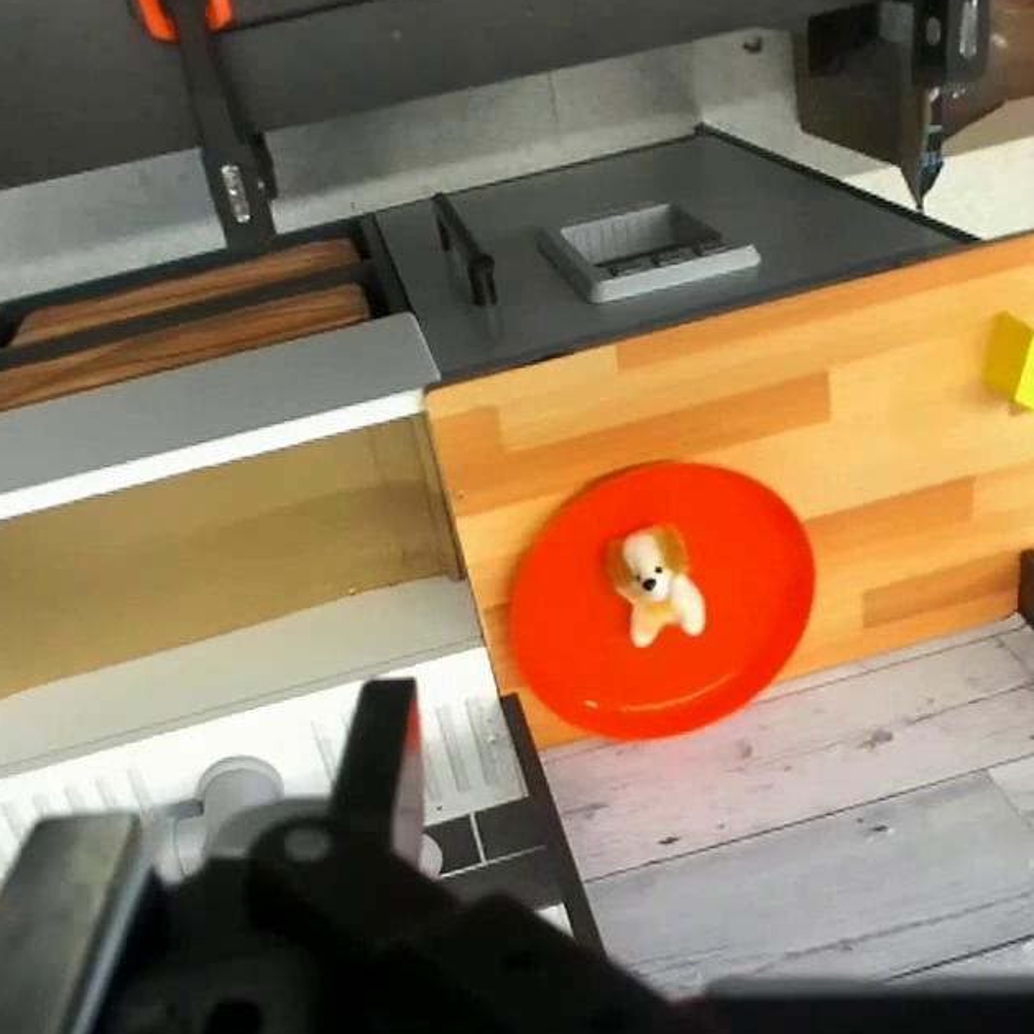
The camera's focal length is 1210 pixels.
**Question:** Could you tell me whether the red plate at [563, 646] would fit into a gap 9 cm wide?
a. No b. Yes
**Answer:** a

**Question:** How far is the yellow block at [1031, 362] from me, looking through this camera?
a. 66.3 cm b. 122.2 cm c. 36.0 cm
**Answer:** a

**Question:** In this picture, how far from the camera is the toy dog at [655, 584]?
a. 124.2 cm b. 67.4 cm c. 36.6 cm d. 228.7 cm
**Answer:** b

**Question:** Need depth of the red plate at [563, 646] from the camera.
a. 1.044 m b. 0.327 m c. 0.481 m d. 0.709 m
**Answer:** d

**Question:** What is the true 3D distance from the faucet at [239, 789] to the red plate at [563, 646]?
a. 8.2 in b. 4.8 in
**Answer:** a

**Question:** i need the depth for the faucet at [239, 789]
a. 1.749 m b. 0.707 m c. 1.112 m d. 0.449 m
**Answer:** b

